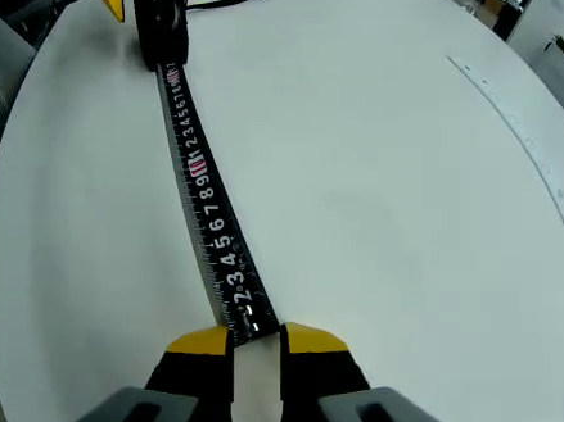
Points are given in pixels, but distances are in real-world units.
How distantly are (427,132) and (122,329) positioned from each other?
270 mm

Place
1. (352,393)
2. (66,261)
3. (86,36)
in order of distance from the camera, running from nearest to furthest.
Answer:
(352,393)
(66,261)
(86,36)

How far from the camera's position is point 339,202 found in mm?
169

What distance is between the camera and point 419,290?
0.150 metres

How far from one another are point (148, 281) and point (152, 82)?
0.168 m

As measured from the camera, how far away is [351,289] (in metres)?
0.145

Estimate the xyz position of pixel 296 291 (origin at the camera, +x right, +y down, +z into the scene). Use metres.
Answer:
(0.008, 0.043, 0.141)

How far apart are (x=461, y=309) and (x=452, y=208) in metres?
0.077

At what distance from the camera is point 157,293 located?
0.129 meters

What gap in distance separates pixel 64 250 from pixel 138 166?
0.246 ft

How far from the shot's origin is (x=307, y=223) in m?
0.159

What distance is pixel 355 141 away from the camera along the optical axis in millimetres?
193

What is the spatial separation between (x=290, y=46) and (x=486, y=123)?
246 millimetres

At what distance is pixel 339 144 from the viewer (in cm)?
19.0

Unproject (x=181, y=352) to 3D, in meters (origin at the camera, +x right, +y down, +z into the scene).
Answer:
(-0.035, 0.052, 0.084)

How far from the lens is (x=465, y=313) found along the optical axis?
14.6 centimetres

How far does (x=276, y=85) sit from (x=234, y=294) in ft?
0.550

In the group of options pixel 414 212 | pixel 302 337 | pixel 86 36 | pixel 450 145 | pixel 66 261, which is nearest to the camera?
pixel 302 337

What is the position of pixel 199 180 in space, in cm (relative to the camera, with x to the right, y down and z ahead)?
(-4.9, -1.8, 15.8)

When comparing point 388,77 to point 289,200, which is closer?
point 289,200

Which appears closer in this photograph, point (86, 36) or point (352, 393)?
point (352, 393)

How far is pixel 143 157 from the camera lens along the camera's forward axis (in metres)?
0.163

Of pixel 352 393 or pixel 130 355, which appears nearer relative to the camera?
pixel 352 393
